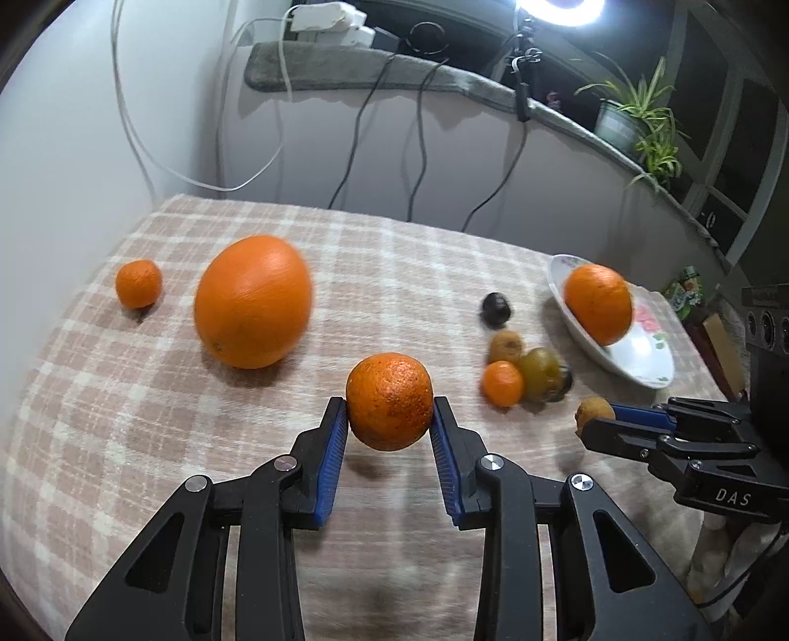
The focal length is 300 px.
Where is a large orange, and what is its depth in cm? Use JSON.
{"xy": [253, 299], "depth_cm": 12.7}
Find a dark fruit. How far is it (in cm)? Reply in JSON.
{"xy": [497, 312], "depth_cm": 22.0}
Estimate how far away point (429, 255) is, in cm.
27.9
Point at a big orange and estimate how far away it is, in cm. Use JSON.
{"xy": [598, 299], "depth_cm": 19.5}
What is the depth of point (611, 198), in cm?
46.3
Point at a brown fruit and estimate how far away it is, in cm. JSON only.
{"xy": [505, 345], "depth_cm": 18.9}
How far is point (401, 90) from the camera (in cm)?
34.2
